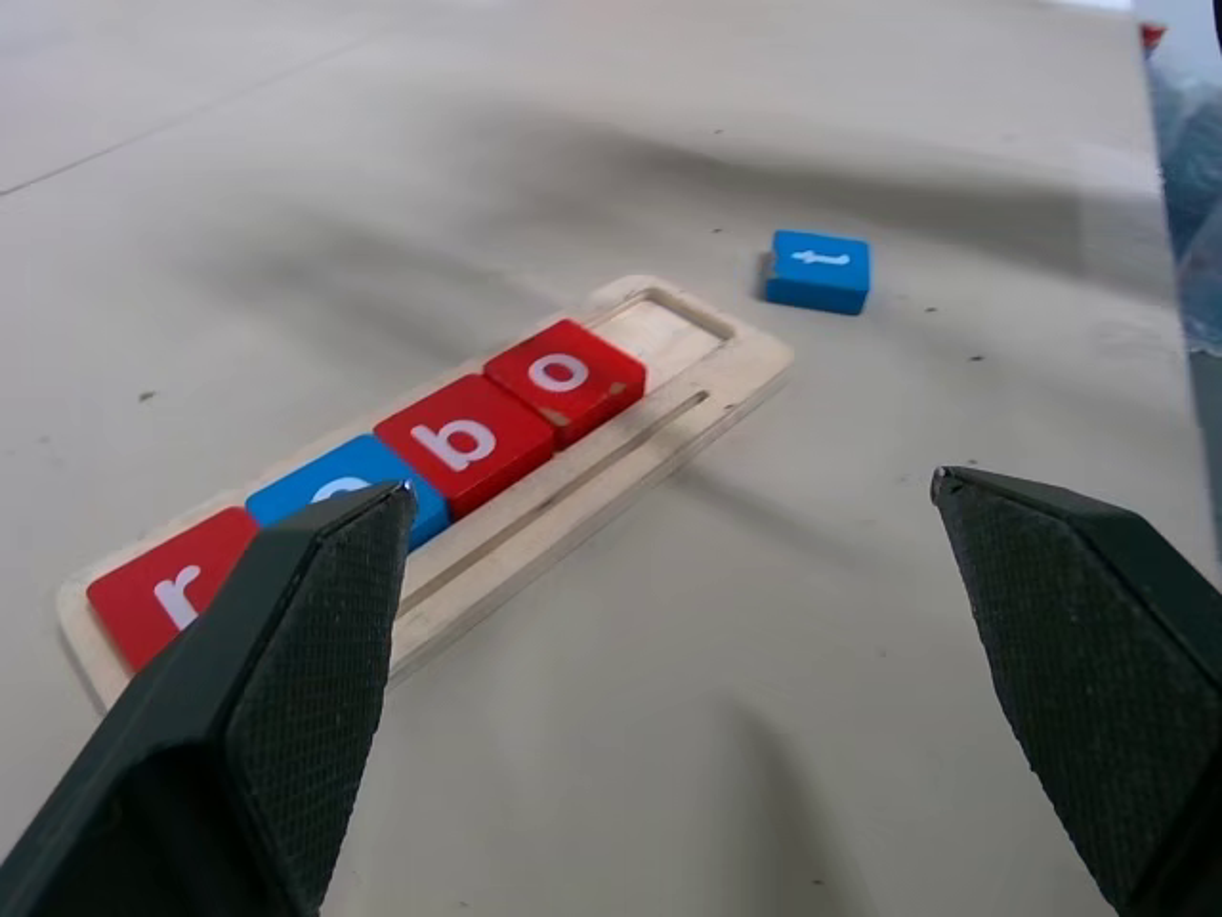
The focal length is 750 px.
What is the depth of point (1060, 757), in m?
0.076
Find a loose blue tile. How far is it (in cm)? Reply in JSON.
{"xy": [820, 268], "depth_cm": 23.6}
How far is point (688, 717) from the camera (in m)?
0.135
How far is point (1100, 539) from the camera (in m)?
0.072
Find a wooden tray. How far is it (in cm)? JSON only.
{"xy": [659, 409], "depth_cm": 19.5}
